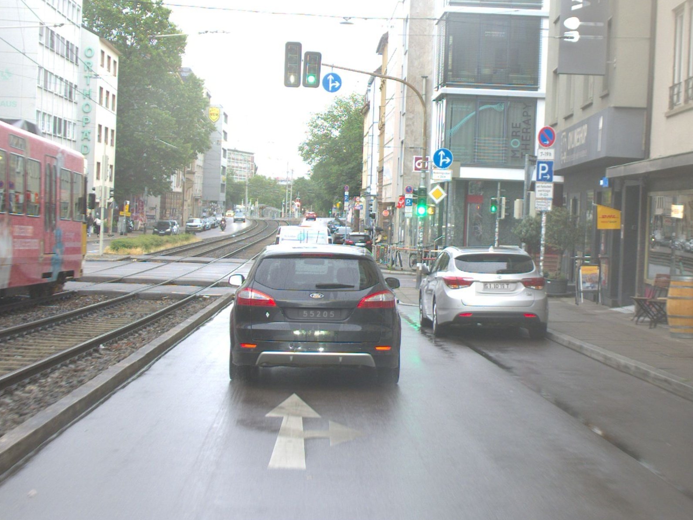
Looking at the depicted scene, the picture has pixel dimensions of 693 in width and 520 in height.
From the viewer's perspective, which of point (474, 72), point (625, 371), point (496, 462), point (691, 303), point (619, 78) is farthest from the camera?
point (474, 72)

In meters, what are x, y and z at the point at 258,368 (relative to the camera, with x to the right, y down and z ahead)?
(-0.87, 1.07, 14.79)

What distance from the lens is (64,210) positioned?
31.1 meters

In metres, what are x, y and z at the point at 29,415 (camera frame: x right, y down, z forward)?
(-2.66, 1.30, 12.53)

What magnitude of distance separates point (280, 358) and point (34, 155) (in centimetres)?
1455

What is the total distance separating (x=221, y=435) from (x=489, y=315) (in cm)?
1215

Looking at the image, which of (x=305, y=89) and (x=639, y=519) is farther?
(x=305, y=89)

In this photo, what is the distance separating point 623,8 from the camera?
1218 inches

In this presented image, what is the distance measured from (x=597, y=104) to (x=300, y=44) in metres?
10.7

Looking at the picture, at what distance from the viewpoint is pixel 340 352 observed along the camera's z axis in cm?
1463

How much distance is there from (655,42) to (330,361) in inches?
689

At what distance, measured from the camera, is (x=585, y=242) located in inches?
1540

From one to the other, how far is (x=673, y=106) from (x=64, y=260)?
1278 centimetres

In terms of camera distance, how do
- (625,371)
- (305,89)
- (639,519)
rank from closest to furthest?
(639,519) → (625,371) → (305,89)

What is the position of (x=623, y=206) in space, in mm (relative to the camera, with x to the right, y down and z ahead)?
(6373, -1215, 34534)

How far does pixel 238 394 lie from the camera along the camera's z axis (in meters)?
14.7

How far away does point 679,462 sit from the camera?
11.3m

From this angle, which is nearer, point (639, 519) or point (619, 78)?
point (639, 519)

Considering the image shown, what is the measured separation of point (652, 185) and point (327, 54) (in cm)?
1556

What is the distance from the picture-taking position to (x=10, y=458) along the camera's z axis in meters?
9.50

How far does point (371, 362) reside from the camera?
48.0 ft

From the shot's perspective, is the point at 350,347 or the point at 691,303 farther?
the point at 691,303

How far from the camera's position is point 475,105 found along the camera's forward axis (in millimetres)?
61345
